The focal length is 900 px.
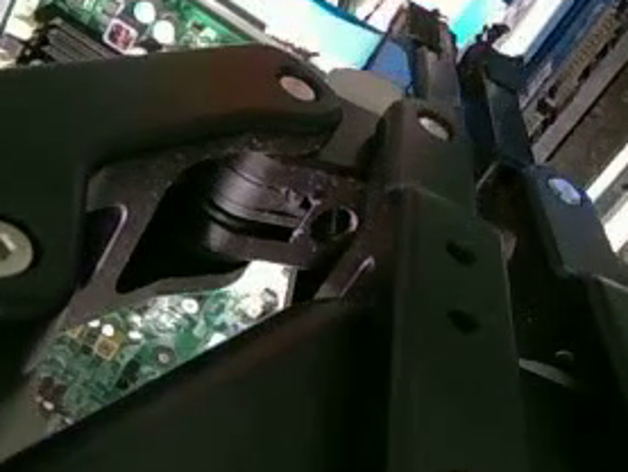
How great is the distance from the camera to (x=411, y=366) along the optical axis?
0.250ft

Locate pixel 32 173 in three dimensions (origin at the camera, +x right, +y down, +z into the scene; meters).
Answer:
(-0.024, -0.006, 0.080)

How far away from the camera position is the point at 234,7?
0.33m

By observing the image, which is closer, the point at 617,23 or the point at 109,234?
the point at 109,234

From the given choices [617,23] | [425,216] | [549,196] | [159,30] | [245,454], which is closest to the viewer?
[245,454]

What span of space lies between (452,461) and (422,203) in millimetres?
35

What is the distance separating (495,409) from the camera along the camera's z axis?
0.08 metres

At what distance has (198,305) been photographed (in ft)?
1.31

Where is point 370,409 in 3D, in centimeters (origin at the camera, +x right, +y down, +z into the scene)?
(0.5, 1.4, 7.6)

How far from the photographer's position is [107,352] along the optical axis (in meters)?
0.43

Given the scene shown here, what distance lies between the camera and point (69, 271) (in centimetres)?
7.4

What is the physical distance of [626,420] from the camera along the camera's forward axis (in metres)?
0.08

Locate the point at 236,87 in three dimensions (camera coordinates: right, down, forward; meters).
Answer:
(-0.009, -0.018, 0.106)

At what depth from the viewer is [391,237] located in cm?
9.3

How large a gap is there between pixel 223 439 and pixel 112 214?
0.101 feet

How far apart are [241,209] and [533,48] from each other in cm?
8.5

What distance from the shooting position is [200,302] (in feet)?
1.31

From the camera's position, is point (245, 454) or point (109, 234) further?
point (109, 234)

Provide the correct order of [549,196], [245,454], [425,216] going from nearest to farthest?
[245,454], [425,216], [549,196]

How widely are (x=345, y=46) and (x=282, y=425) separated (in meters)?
0.10

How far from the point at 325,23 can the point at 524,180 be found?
0.05 metres

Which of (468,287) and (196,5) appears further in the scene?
(196,5)
